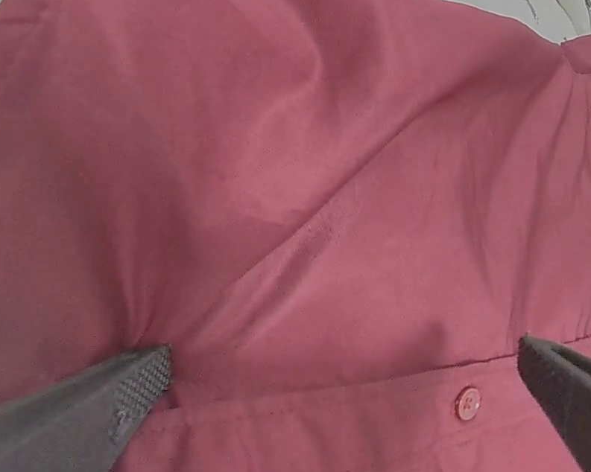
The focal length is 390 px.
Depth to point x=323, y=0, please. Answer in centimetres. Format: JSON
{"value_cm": 10.1}
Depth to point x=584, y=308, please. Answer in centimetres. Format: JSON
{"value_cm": 19.3}
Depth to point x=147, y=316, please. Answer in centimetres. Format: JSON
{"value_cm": 7.6}
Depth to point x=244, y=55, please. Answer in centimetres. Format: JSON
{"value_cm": 8.2}
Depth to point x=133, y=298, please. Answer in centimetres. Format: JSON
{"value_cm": 7.4}
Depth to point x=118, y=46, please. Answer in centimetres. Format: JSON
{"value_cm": 7.1}
